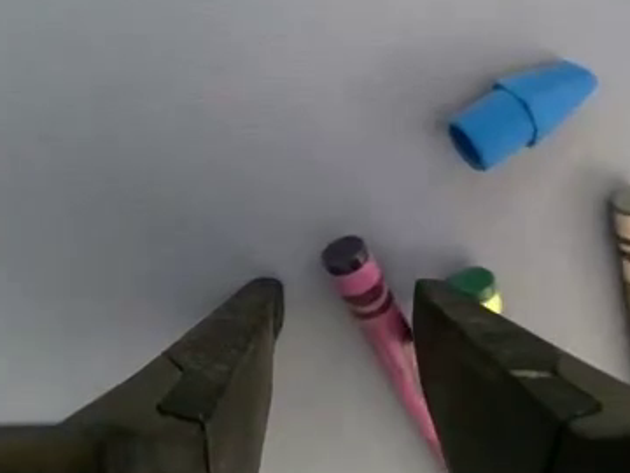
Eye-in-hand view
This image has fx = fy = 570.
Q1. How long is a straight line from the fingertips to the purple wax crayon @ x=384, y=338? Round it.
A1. approx. 1 cm

